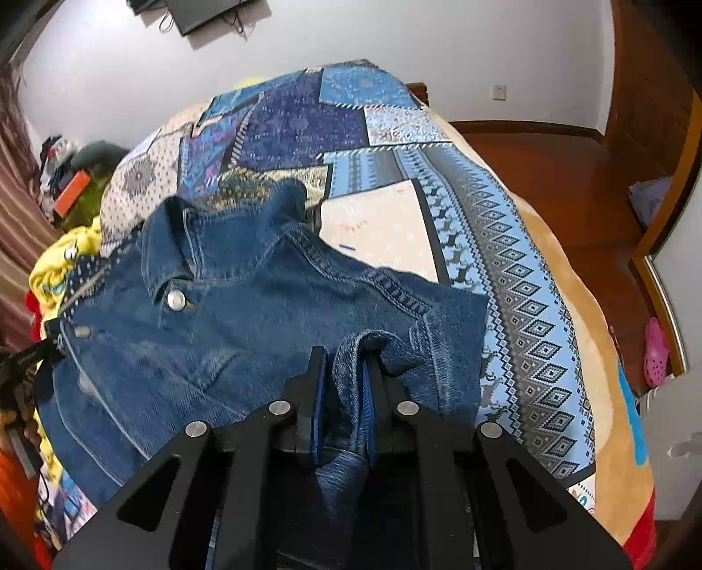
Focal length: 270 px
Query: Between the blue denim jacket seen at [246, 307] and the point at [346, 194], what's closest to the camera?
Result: The blue denim jacket seen at [246, 307]
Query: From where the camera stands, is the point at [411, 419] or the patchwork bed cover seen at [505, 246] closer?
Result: The point at [411, 419]
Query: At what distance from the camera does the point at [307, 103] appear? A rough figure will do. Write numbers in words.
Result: Forty-one centimetres
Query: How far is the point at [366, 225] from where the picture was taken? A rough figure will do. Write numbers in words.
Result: Twenty-two centimetres
